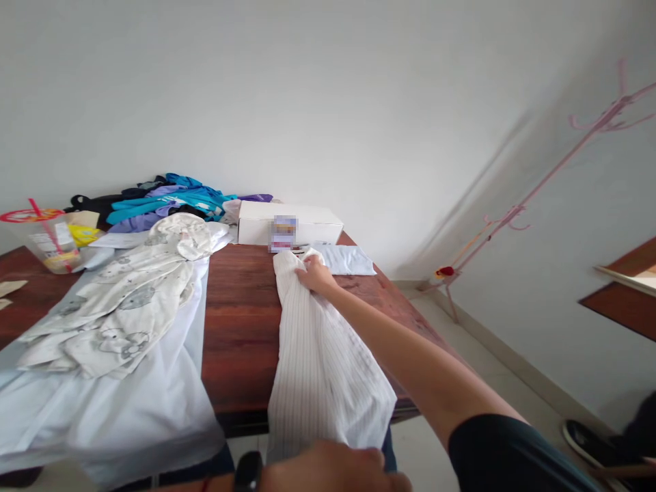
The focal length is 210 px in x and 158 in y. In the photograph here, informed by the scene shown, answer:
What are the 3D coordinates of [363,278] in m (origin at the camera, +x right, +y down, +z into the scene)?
(0.096, 0.125, 0.642)

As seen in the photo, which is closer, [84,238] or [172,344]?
[172,344]

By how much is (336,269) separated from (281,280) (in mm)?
179

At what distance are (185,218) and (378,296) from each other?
0.64m

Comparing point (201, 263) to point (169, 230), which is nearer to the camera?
point (201, 263)

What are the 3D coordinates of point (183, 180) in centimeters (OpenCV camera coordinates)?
(-63.2, -38.1, 82.0)

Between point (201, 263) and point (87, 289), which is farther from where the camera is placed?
point (201, 263)

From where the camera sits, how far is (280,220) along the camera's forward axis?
63.4 centimetres

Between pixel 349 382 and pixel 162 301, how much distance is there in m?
0.36

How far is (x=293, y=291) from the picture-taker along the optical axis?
467mm

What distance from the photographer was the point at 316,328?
0.40 meters

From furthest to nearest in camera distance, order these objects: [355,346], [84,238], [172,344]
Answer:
1. [84,238]
2. [355,346]
3. [172,344]

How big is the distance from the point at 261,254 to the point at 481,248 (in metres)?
1.29

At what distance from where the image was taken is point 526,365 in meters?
1.45

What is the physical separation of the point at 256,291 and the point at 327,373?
9.83 inches

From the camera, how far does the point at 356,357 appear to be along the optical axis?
0.38 m

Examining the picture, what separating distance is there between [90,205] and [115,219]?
133 mm

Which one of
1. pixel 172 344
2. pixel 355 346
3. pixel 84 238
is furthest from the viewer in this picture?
pixel 84 238

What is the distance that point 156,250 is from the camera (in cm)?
46.4

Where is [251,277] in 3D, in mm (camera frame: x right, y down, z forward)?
(-197, 110, 522)

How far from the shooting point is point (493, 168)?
50.88 inches

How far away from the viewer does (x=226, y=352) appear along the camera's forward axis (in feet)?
1.07

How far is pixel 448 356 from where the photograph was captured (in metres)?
0.29
